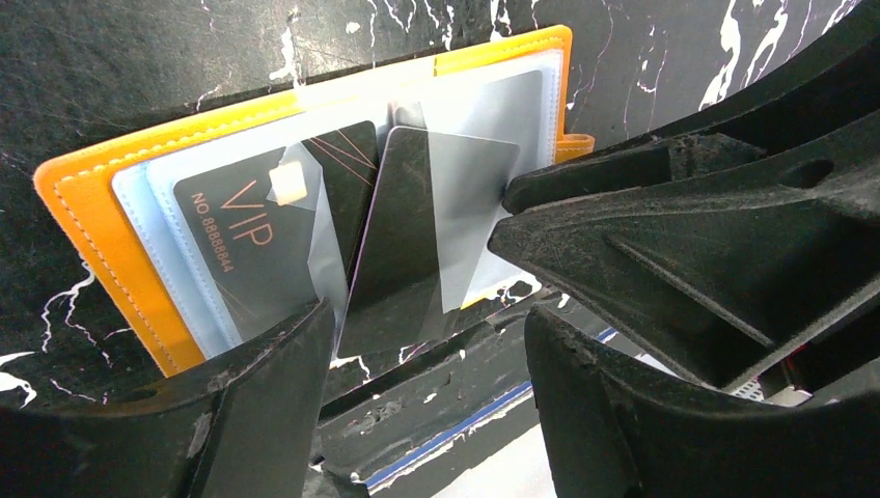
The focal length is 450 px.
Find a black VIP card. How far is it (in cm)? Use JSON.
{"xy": [251, 232], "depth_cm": 11.9}
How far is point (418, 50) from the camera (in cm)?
13.1
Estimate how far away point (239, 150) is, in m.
0.107
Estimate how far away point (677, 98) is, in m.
0.217
